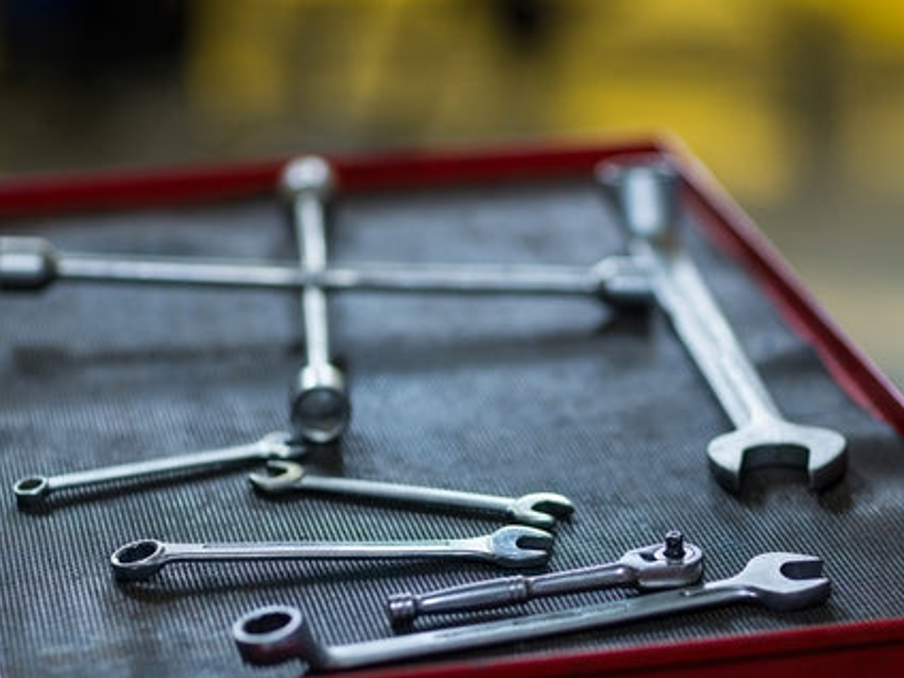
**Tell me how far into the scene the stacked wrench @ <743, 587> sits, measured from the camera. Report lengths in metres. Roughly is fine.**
1.24

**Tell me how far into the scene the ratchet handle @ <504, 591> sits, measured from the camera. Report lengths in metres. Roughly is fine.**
1.25

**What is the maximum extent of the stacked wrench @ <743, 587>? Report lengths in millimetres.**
258

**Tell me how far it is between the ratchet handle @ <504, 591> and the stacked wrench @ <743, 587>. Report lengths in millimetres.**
106

